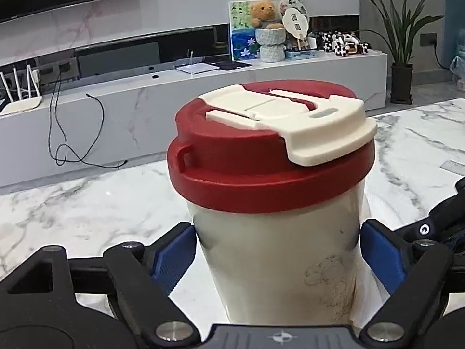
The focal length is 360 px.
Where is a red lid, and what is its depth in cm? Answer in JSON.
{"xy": [224, 167], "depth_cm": 10.6}
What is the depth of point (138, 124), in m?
1.387
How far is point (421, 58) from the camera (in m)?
2.243
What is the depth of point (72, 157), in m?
1.298
